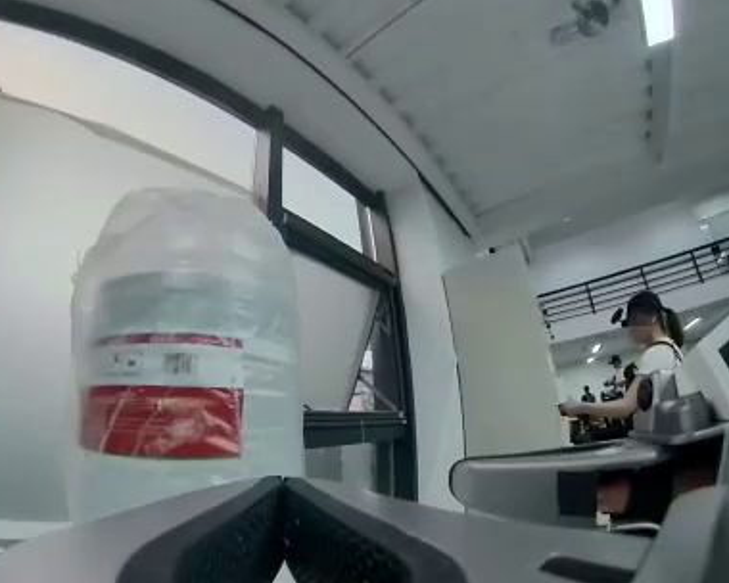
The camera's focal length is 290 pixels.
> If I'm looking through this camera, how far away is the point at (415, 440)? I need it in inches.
Approx. 53.8 in
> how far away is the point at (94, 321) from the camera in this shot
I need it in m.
Approx. 0.183 m
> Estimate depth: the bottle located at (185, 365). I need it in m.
Approx. 0.187 m
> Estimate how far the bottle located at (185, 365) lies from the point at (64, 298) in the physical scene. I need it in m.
Approx. 0.641 m
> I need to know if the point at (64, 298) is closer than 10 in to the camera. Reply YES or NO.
NO
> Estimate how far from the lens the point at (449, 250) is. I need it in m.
Approx. 1.964 m
